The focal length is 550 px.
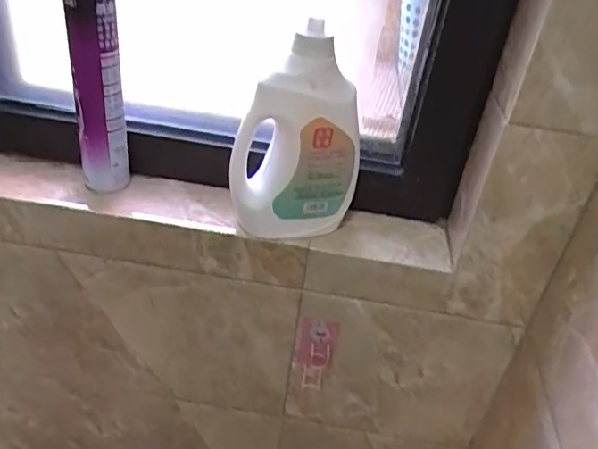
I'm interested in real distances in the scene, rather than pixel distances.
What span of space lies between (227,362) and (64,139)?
0.44 metres

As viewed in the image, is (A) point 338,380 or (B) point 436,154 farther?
(A) point 338,380

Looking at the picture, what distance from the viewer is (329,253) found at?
769mm

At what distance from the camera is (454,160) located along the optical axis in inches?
31.96

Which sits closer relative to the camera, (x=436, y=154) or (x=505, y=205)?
(x=505, y=205)

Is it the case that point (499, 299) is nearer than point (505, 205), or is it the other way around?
point (505, 205)

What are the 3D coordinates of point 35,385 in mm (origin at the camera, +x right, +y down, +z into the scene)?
(-483, 294, 1010)

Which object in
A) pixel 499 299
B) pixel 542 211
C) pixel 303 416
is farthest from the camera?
pixel 303 416

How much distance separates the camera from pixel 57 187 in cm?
81.2

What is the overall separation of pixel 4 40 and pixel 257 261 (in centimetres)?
49.8

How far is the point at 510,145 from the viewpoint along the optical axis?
0.66 meters

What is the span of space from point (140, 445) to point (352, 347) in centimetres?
51.8

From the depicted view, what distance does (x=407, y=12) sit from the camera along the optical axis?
1254 millimetres

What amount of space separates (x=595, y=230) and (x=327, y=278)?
350 millimetres

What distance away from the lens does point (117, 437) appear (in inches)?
42.50

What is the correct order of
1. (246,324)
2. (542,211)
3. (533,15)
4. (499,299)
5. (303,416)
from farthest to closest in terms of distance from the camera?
1. (303,416)
2. (246,324)
3. (499,299)
4. (542,211)
5. (533,15)

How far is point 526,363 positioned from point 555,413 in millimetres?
147

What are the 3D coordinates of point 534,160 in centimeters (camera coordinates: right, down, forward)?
(28.8, -7.9, 67.1)

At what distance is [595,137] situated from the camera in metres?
0.64

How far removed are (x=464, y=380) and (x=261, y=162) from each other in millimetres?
477

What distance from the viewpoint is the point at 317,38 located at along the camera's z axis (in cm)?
64.0

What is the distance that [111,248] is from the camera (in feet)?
2.64

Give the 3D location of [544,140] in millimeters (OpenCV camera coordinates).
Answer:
(294, -101, 656)
